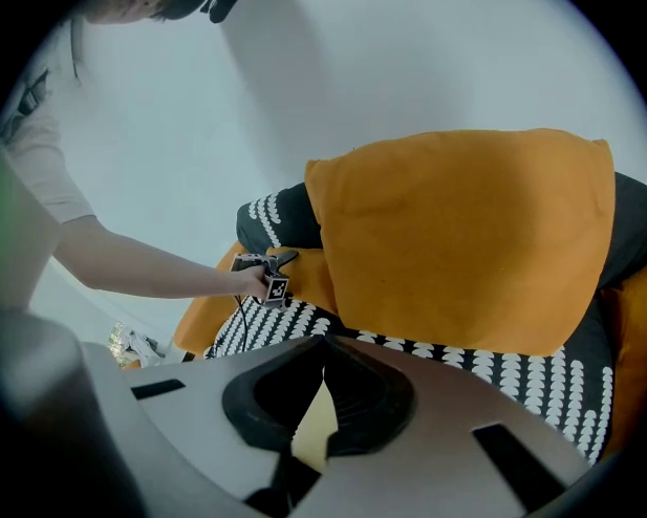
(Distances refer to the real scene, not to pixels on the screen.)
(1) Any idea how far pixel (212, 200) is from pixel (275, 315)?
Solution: Somewhere around 27.9 in.
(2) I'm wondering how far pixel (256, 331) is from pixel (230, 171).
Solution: 24.3 in
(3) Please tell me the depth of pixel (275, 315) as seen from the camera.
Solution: About 21.1 in.
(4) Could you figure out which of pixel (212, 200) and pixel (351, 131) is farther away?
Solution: Pixel (212, 200) is the farther one.
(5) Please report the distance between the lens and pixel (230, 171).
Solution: It's 20.3 in away.
